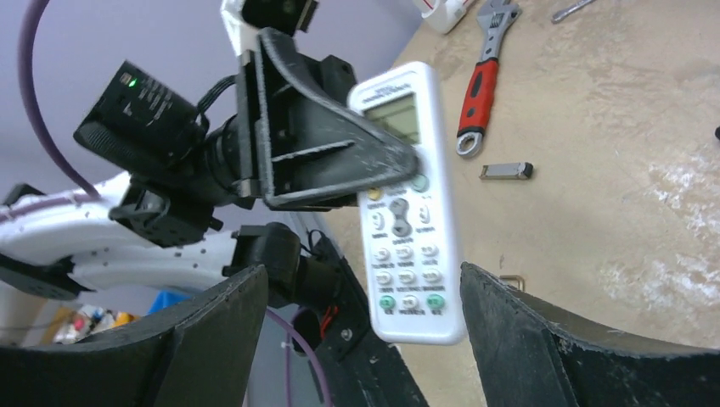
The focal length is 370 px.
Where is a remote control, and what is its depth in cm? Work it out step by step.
Location: (411, 242)
Edges: (393, 69), (421, 343)
Apparent size = √((421 - 393)² + (343 - 69)²) = 275 px
Actual size ≈ 12.8 cm
Depth = focal length · actual size / apparent size = 370 · 12.8 / 275 = 17.2 cm
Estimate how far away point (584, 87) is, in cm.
34.7
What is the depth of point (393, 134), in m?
0.174
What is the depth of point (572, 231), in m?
0.299
